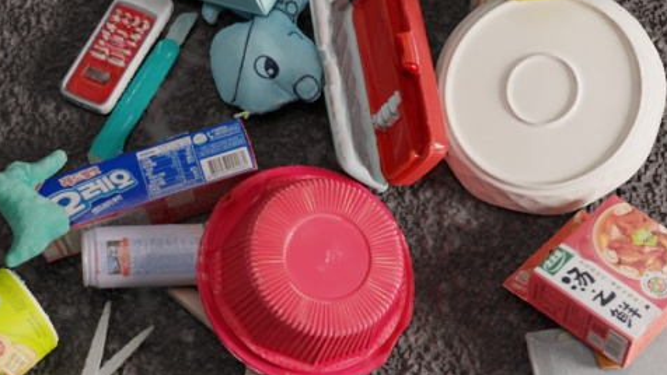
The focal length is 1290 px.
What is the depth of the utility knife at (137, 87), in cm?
119.4
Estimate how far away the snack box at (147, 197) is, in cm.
113.1
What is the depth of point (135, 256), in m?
1.07
